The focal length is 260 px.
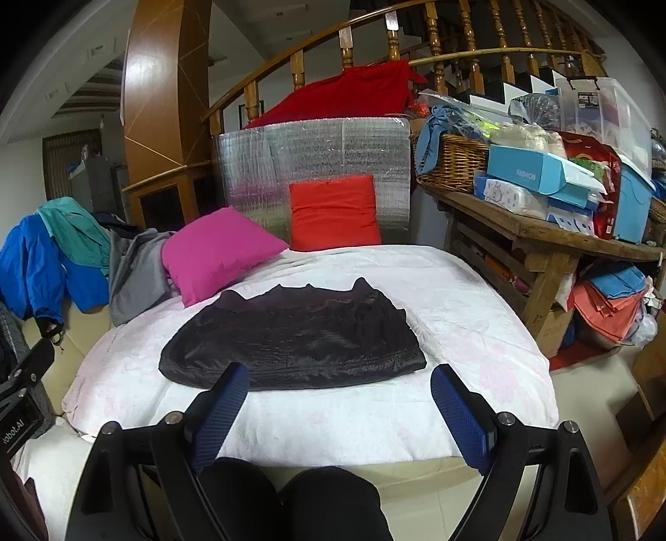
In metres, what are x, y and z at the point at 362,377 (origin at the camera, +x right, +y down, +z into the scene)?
(0.046, 0.151, 0.437)

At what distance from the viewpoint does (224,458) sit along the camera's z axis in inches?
12.38

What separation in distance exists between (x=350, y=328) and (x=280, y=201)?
97.8 cm

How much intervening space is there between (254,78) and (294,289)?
46.73 inches

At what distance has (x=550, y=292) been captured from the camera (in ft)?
2.064

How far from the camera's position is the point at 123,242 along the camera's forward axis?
76.0 centimetres

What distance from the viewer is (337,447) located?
1.175 ft

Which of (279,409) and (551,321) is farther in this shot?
(551,321)

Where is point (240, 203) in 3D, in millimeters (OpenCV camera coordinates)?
(-510, -472, 1254)

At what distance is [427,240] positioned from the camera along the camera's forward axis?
1.368 meters

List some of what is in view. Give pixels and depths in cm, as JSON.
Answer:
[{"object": "folded jacket", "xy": [291, 337], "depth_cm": 50.4}, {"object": "bed", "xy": [478, 332], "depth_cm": 54.4}, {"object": "basket", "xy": [453, 162], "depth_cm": 76.7}, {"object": "padded panel", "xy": [312, 158], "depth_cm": 115.0}, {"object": "desk", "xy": [540, 229], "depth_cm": 49.8}, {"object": "white quilt", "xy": [457, 316], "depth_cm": 61.1}]

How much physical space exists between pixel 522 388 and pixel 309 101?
1379 mm

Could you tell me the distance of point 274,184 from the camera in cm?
121.5

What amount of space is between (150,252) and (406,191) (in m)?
1.192

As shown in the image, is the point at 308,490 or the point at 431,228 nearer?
the point at 308,490

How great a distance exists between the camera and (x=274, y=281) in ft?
2.624

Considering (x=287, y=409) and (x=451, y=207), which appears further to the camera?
(x=451, y=207)

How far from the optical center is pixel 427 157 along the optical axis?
78.9cm
